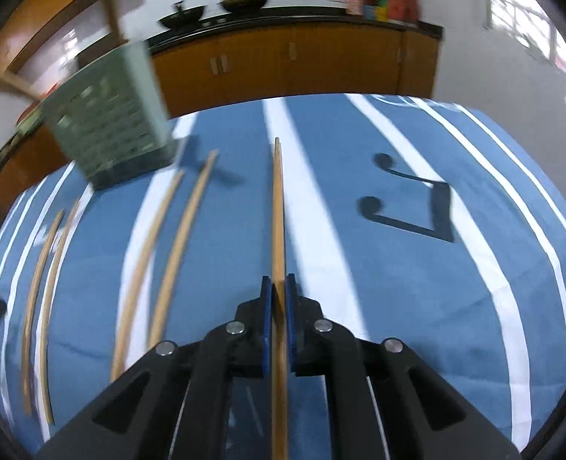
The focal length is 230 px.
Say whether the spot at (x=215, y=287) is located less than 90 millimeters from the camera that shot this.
no
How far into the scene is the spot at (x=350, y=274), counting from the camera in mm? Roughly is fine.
approx. 133 millimeters
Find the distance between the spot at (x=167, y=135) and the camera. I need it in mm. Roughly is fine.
approx. 215 millimeters
